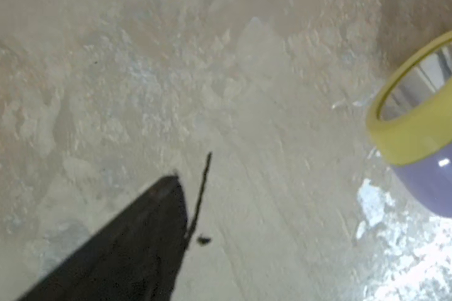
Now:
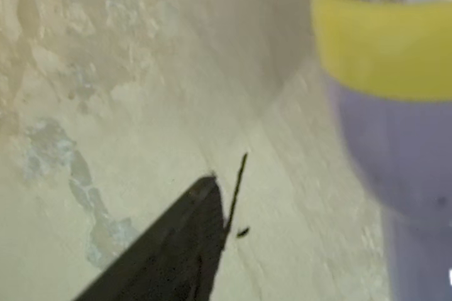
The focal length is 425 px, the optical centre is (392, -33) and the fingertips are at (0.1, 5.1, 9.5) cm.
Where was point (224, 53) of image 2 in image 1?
[244, 147]
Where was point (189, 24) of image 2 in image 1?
[216, 128]
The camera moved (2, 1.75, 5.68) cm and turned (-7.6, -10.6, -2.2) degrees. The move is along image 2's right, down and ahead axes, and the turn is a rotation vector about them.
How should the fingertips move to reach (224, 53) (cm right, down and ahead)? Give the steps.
In image 1: (244, 147)
Lens distortion: small
Corrected for the turn = (244, 147) rotated by (7.6, 10.6, 2.2) degrees = (327, 73)
Shift in x = 327 - 224 = 103 px
Pixels from centre = 327 - 392 = -65 px
Depth = (focal length * move right - pixels from centre * move ahead) / shift = (425 * 2 - (-65) * 5.68) / 103 = (850 - (-369.2)) / 103 = 1219.2 / 103 = 11.8 cm
Right of the camera: about -4.7 cm
Down from the camera: about 2.2 cm
From the fingertips = (right, down, depth) - fingertips = (-4.7, 2.2, 11.8) - (0.1, 5.1, 9.5) = (-4.8, -2.9, 2.3) cm
Is that point where the fingertips would close? no
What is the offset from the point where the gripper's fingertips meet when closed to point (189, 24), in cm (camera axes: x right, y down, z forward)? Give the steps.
In image 1: (216, 128)
Lens distortion: small
Corrected for the turn = (216, 128) rotated by (7.6, 10.6, 2.2) degrees = (303, 54)
Shift in x = 303 - 189 = 114 px
Pixels from centre = 303 - 392 = -89 px
Depth = (focal length * move right - pixels from centre * move ahead) / shift = (425 * 2 - (-89) * 5.68) / 114 = (850 - (-505.52)) / 114 = 1355.52 / 114 = 11.9 cm
Right of the camera = (x - centre x) * depth / focal length = (189 - 392) * 11.9 / 425 = -5.7 cm
Down from the camera = (y - centre y) * depth / focal length = (24 - (-33)) * 11.9 / 425 = 1.6 cm
From the fingertips = (right, down, depth) - fingertips = (-5.7, 1.6, 11.9) - (0.1, 5.1, 9.5) = (-5.8, -3.5, 2.4) cm
Is that point where the fingertips would close? no
